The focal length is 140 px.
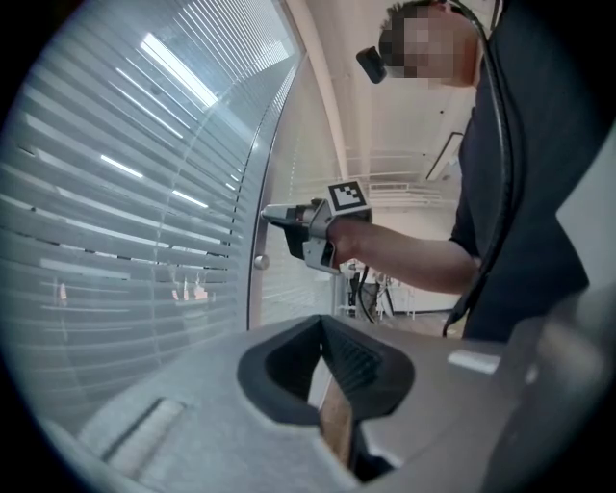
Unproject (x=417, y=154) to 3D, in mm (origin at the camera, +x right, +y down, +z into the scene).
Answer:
(2020, -1710, 2148)

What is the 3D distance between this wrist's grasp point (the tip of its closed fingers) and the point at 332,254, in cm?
13.0

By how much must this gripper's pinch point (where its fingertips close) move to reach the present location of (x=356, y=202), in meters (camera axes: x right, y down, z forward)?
(0.064, -0.119, 0.110)

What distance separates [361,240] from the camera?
0.21m

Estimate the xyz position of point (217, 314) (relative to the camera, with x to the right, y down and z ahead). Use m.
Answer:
(-0.144, 0.107, 0.187)

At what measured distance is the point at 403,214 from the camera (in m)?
3.13

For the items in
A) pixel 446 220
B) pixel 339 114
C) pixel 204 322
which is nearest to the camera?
pixel 204 322

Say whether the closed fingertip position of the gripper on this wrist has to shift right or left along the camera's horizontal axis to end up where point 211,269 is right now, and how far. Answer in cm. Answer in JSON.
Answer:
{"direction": "left", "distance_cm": 15.3}

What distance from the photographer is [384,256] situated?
0.20 metres

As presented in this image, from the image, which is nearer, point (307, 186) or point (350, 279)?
point (307, 186)

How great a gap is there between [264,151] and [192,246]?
250 mm

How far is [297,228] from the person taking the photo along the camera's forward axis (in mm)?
261

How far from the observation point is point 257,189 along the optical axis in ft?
0.90

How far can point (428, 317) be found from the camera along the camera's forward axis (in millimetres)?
2549

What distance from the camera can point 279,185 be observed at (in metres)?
0.36

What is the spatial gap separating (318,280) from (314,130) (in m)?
0.79

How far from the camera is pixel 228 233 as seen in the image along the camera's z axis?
216 mm

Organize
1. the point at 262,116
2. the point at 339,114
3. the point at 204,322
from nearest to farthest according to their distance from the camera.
1. the point at 204,322
2. the point at 262,116
3. the point at 339,114

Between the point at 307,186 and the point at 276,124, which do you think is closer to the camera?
the point at 276,124

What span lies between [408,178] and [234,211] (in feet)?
12.15

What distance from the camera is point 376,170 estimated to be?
9.177 ft

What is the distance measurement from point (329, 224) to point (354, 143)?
2.85 meters

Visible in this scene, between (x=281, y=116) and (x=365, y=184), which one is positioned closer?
(x=281, y=116)

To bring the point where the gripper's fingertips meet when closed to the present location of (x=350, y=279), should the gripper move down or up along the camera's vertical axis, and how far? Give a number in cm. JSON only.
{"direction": "down", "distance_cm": 69.2}

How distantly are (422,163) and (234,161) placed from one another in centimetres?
349.9

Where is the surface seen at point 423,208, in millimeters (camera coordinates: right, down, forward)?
(2781, -881, 3014)

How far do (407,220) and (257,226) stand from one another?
147.08 inches
